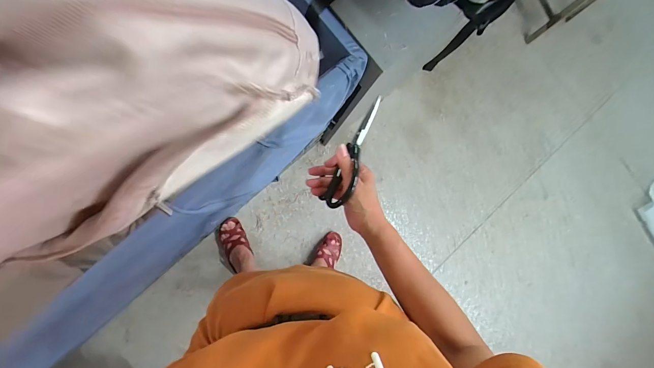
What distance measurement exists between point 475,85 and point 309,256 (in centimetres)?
108.6

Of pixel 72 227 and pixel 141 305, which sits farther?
pixel 141 305

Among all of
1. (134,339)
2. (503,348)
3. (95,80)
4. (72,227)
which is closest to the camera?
(95,80)

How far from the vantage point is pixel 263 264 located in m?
1.235

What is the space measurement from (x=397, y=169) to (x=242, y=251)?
0.729m

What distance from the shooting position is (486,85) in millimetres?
1442

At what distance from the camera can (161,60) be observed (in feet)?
0.424

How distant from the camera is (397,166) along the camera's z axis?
1.352 meters

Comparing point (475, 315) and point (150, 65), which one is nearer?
point (150, 65)

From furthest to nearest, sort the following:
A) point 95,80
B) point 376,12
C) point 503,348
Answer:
point 503,348, point 376,12, point 95,80

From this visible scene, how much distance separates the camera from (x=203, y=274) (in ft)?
3.908

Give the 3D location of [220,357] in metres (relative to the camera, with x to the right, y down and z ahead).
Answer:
(-0.085, 0.137, 0.245)

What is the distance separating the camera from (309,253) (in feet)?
4.187

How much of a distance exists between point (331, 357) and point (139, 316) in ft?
3.836

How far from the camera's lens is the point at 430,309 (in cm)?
39.9

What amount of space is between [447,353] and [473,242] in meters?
1.120

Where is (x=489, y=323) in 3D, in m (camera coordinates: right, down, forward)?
(0.723, 0.619, 1.370)

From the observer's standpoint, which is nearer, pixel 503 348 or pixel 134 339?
pixel 134 339

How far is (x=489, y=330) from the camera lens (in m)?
1.370

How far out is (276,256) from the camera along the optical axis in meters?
1.242

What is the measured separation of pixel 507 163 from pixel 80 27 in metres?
1.597

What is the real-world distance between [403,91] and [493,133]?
468 millimetres

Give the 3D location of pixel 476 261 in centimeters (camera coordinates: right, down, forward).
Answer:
(66.7, 34.3, 137.4)
